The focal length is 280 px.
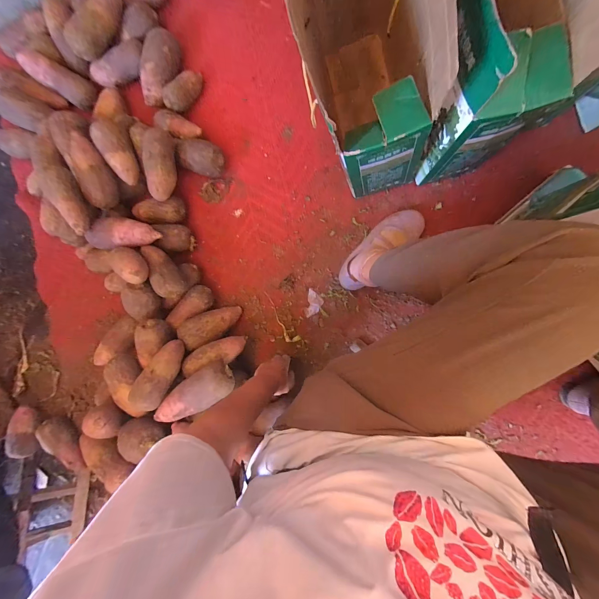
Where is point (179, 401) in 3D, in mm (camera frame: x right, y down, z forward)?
(-244, 207, 563)

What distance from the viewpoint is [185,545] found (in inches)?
6.42

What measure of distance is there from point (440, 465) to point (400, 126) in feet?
1.447

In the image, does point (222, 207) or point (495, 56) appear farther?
point (222, 207)

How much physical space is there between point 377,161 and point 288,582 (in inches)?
20.58

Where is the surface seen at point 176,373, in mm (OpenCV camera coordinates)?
(-266, 159, 599)

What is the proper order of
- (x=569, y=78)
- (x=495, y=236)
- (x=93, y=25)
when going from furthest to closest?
(x=93, y=25) → (x=569, y=78) → (x=495, y=236)

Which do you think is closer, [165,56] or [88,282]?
[165,56]

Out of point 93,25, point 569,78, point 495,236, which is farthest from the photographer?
point 93,25

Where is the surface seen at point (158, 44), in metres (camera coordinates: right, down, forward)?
(-0.315, -0.572, 0.623)

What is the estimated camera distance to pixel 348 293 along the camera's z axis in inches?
26.99

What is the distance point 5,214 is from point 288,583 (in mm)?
1128

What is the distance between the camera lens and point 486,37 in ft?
1.067

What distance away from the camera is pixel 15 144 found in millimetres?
686

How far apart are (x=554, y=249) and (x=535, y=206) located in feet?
1.165

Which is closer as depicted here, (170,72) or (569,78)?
(569,78)

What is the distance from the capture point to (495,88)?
0.341 metres

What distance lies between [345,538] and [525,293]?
0.269 meters

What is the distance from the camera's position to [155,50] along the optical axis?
62.6 cm

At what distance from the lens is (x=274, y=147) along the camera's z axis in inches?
27.05

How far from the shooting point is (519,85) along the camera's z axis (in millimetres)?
375

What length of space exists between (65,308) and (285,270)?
2.101 ft

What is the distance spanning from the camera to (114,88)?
682mm
